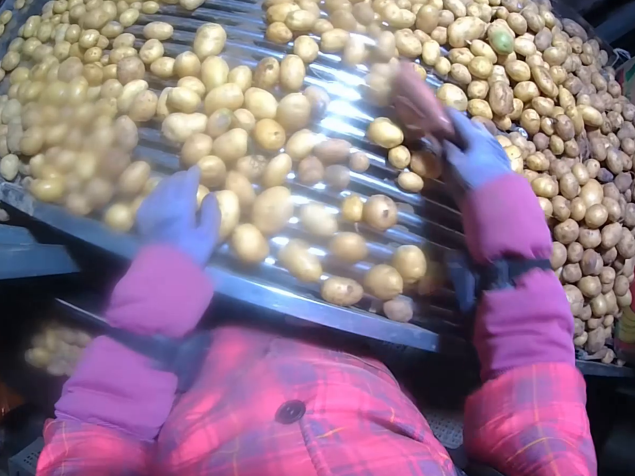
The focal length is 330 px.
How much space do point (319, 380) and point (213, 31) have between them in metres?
0.48

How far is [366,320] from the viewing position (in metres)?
0.39

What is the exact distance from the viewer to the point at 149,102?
37.7cm

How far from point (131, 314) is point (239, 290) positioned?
0.470ft

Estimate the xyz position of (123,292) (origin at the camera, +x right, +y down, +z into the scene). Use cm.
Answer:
(-19.1, 5.6, 28.3)

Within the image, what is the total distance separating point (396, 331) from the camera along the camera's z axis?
0.40m

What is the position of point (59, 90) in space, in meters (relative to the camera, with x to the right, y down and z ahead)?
(-0.384, -0.222, 0.342)

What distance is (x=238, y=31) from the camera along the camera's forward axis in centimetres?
44.9

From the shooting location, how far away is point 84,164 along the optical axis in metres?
0.36

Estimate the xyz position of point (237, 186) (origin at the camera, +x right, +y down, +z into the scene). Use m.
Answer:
(-0.099, -0.064, 0.398)

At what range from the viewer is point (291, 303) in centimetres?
38.6

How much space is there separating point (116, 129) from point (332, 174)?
1.005ft

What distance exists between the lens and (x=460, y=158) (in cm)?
35.5

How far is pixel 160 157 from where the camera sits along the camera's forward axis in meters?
0.42

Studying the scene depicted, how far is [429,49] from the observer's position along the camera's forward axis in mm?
464
